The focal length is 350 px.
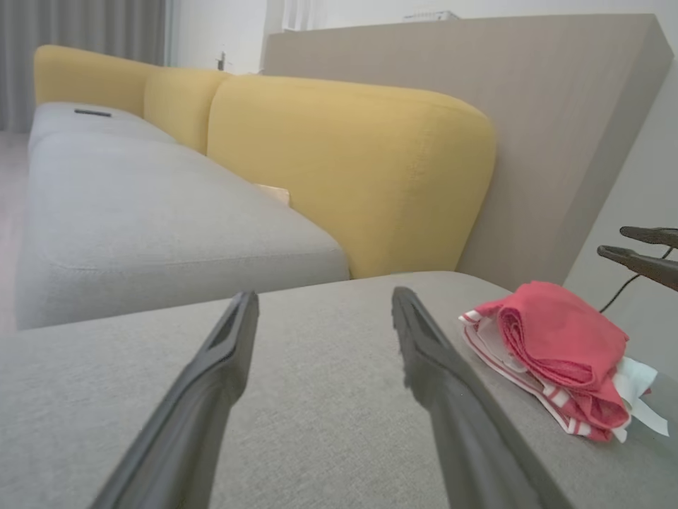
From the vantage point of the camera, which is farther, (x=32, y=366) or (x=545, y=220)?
(x=545, y=220)

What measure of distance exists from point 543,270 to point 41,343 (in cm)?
91.4

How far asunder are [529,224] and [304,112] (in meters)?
0.633

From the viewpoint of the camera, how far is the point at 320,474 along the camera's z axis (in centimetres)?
19.8

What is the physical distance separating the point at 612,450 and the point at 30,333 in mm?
507

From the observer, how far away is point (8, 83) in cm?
247.8

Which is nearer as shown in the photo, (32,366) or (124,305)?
(32,366)

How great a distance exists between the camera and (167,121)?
73.34 inches

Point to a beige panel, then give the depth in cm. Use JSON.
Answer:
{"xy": [542, 107], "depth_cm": 78.2}

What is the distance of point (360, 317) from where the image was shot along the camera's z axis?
15.36 inches

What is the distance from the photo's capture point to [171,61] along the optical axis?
2.892 m

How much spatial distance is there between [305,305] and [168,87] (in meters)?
1.965

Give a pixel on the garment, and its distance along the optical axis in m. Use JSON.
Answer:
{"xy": [563, 338], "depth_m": 0.334}

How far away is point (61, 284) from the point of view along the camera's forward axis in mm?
430

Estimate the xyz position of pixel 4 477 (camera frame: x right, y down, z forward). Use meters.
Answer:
(-0.171, 0.114, 0.154)

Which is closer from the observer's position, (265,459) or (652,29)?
(265,459)

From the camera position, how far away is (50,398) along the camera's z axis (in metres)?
0.205

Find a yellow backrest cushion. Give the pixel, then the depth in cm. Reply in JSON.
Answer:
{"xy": [350, 162], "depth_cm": 80.0}

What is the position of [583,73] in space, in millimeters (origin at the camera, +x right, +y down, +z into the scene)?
(497, -368, 720)

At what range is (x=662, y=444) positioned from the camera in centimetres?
31.4
